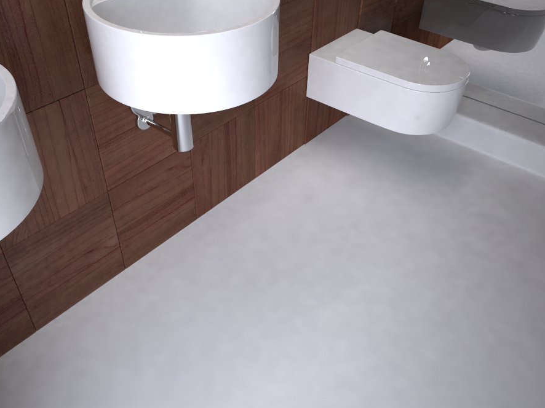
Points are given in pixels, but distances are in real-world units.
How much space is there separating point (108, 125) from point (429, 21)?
153 centimetres

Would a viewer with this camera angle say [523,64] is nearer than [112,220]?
No

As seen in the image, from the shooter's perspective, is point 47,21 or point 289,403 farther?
point 289,403

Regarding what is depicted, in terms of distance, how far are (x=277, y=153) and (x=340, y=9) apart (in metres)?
0.59

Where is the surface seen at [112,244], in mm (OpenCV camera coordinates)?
(-480, 123, 1643)

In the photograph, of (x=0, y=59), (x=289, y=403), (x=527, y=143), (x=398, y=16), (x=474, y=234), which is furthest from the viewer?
(x=398, y=16)

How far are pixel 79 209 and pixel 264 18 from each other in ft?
2.44

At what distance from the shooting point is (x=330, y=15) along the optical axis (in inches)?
80.3

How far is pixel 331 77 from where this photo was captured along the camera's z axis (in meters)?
2.02

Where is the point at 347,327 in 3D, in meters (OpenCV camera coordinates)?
(0.22, 0.36, 1.58)

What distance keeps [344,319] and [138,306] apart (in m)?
0.61

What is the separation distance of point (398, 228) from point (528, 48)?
913 mm

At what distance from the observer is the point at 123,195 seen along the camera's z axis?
5.21ft

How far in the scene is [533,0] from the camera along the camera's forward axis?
203 cm

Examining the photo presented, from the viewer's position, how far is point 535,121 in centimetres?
225

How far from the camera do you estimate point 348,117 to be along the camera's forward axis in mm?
2492

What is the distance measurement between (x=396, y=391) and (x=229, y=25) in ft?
3.42

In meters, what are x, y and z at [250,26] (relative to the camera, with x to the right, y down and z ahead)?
(-0.04, -0.35, 1.07)

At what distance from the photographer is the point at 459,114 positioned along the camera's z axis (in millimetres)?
2287

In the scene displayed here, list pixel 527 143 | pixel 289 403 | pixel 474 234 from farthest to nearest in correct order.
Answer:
pixel 527 143 → pixel 474 234 → pixel 289 403

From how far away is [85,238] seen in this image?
154cm

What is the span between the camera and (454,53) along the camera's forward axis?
7.65ft

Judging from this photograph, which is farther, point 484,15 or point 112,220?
point 484,15
